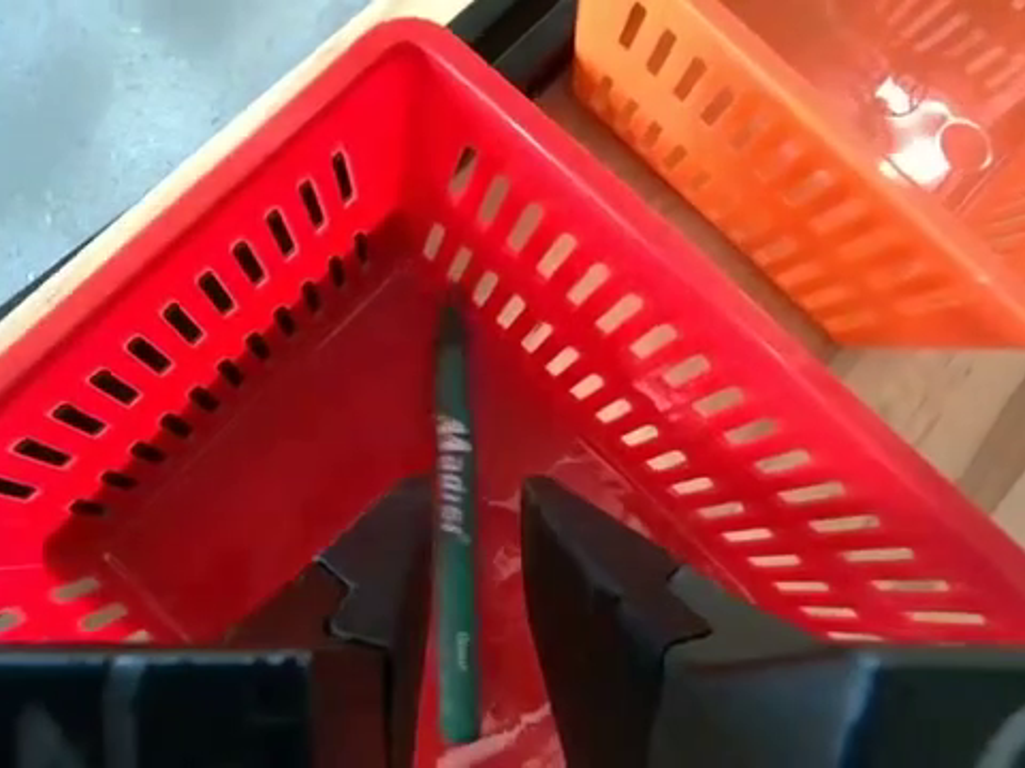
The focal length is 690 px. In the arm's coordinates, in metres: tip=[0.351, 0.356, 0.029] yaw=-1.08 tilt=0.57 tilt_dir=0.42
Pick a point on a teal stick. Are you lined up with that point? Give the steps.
Teal stick: pixel (453, 540)
Going straight down, the gripper lands at: (471, 516)
Error right in the picture ~ -0.003 m
Error up in the picture ~ -0.004 m
Picture right, in the arm's axes = (cos(yaw), sin(yaw)) = (cos(-1.08), sin(-1.08)) = (0.471, -0.882)
Picture up, in the arm's axes = (-sin(yaw), cos(yaw)) = (0.882, 0.471)
Move = error right * picture right + error up * picture up = -0.003 * (0.471, -0.882) + (-0.004) * (0.882, 0.471) = (-0.005, 0.001) m
New position = tip + move = (0.351, 0.356) + (-0.005, 0.001) = (0.346, 0.357) m
Length of the move = sqrt((-0.005)**2 + 0.001**2) = 0.005 m
Lined up (within 0.02 m)? 0.005 < 0.02, so yes
